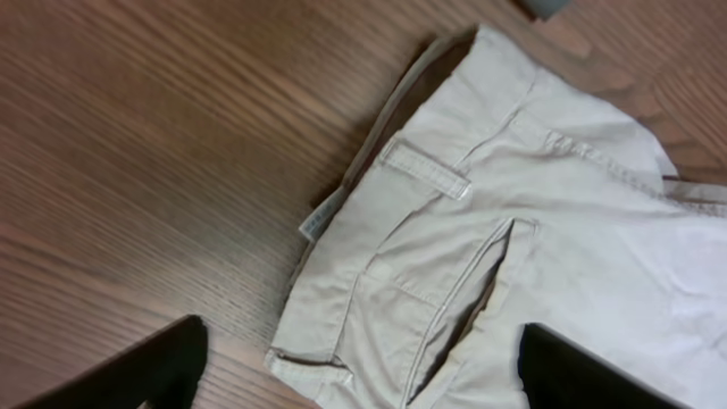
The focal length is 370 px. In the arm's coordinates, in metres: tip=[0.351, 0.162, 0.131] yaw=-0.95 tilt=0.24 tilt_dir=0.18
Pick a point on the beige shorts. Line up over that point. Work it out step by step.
Beige shorts: pixel (514, 203)
Spot straight below the gripper: (342, 215)
Error right in the image ≈ 0.103 m
Error up in the image ≈ 0.005 m
Image right, in the arm's axes = (cos(yaw), sin(yaw)) = (cos(-0.95), sin(-0.95)) = (0.582, -0.813)
Image up, in the arm's axes = (-sin(yaw), cos(yaw)) = (0.813, 0.582)
Move = error right × image right + error up × image up = 0.103 × (0.582, -0.813) + 0.005 × (0.813, 0.582) = (0.064, -0.081) m
New position = tip + move = (0.351, 0.162) + (0.064, -0.081) = (0.415, 0.081) m
Distance to move = √(0.064² + (-0.081)²) = 0.103 m
Lined up already (within 0.02 m)? 0.103 ≥ 0.02, so no
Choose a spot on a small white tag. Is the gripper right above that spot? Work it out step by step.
Small white tag: pixel (316, 222)
Spot straight below the gripper: (342, 215)
Error right in the image ≈ -0.016 m
Error up in the image ≈ -0.008 m
Image right, in the arm's axes = (cos(yaw), sin(yaw)) = (cos(-0.95), sin(-0.95)) = (0.582, -0.813)
Image up, in the arm's axes = (-sin(yaw), cos(yaw)) = (0.813, 0.582)
Move = error right × image right + error up × image up = -0.016 × (0.582, -0.813) + (-0.008) × (0.813, 0.582) = (-0.016, 0.008) m
New position = tip + move = (0.351, 0.162) + (-0.016, 0.008) = (0.335, 0.170) m
Distance to move = √((-0.016)² + 0.008²) = 0.018 m
Lined up (within 0.02 m)? 0.018 < 0.02, so yes
